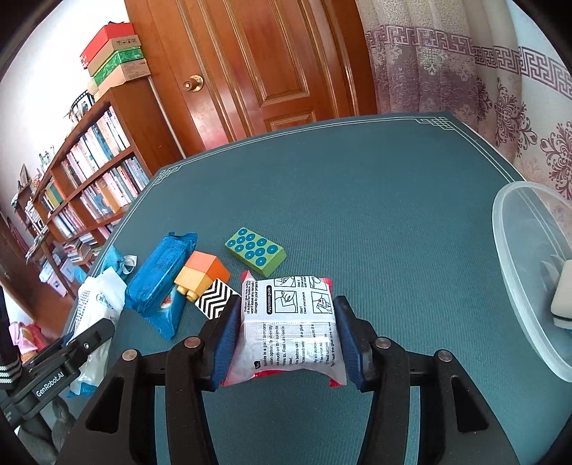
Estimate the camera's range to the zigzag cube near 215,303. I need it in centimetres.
About 15.7 cm
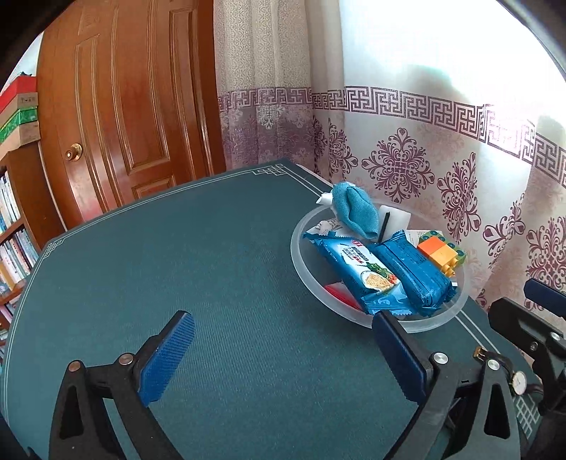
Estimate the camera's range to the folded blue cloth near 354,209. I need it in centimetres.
About 20.9 cm
